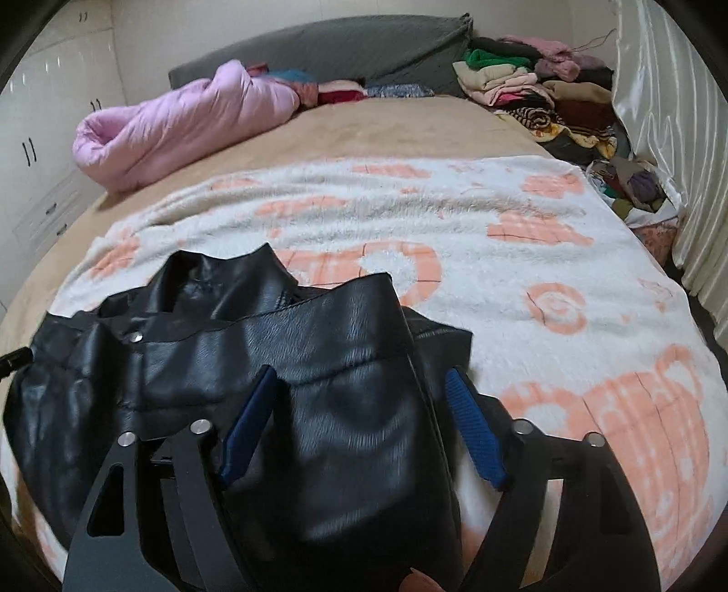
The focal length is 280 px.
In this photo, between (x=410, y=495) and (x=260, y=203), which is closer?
(x=410, y=495)

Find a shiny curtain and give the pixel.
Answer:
[674, 114]

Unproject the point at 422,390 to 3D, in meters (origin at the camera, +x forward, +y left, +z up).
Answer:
(0.118, -0.026, -0.041)

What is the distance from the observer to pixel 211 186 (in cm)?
42.4

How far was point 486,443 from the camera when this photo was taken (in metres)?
0.070

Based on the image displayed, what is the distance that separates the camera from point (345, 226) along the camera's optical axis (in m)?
0.307

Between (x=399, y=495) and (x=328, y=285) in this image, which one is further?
(x=328, y=285)

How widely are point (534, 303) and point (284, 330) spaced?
0.199 m

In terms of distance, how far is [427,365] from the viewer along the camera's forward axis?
13.9 cm

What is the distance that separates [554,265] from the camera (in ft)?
0.766

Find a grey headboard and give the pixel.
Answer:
[346,50]

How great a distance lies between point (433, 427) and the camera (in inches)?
4.27

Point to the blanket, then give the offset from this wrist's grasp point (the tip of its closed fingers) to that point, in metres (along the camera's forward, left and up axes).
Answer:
[546,255], offset (0.115, -0.191, 0.082)

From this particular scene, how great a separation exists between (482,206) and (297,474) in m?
0.336

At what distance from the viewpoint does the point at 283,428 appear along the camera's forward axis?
0.367ft

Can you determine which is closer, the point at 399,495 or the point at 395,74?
the point at 399,495

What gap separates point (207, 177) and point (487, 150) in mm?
652

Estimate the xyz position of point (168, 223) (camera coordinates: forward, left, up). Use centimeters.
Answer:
(37.8, 33.0, 12.7)

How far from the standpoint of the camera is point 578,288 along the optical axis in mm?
210

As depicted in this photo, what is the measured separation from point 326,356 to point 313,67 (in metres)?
1.882
